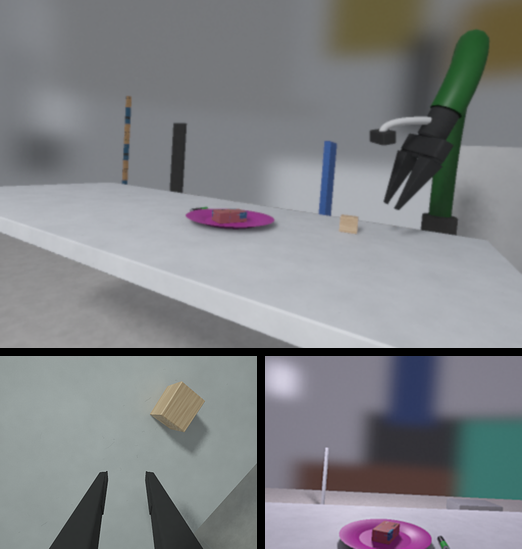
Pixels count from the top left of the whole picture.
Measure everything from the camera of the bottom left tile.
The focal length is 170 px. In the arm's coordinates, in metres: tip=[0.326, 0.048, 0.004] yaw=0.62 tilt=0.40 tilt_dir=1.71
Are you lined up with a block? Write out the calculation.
Block: at (177, 407)
Spot straight below the gripper: (115, 454)
Error right in the picture ≈ 0.057 m
Error up in the picture ≈ 0.053 m
Picture right, in the arm's axes = (cos(yaw), sin(yaw)) = (cos(0.62), sin(0.62)) = (0.814, 0.581)
Picture up, in the arm's axes = (-sin(yaw), cos(yaw)) = (-0.581, 0.814)
Move = error right × picture right + error up × picture up = 0.057 × (0.814, 0.581) + 0.053 × (-0.581, 0.814) = (0.016, 0.076) m
Goal = tip + move = (0.326, 0.048) + (0.016, 0.076) = (0.342, 0.124) m
Distance to move = √(0.016² + 0.076²) = 0.078 m
Lined up (within 0.02 m)? 0.078 ≥ 0.02, so no
